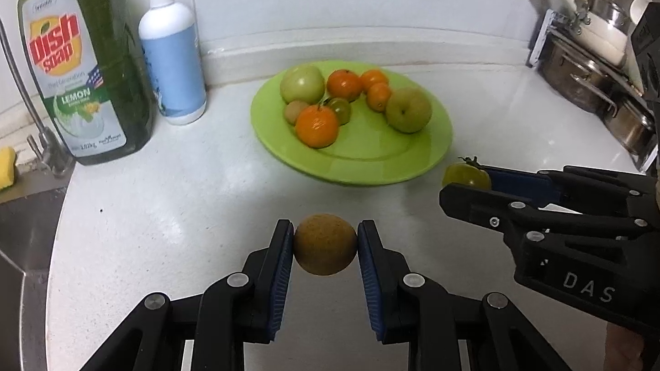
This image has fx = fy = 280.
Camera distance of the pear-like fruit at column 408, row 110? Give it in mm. 271 mm
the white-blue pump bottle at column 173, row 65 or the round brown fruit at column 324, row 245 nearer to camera The round brown fruit
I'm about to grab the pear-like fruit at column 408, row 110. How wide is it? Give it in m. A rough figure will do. 0.05 m
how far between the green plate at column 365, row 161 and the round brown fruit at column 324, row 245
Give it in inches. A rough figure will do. 6 in
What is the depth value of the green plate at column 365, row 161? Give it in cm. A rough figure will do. 26 cm
